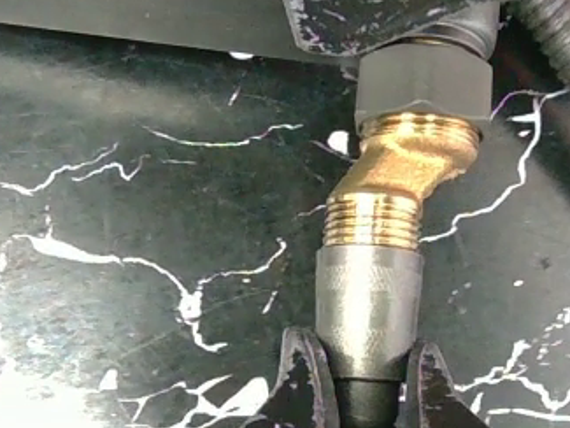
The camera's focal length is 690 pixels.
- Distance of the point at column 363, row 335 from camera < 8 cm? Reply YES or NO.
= NO
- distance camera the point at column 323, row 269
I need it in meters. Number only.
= 0.135
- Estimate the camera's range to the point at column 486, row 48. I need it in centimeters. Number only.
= 14.2
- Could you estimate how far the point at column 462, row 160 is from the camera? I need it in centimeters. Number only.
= 14.0
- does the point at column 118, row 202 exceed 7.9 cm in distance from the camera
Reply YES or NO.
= YES
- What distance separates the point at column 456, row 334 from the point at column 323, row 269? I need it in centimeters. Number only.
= 6.4
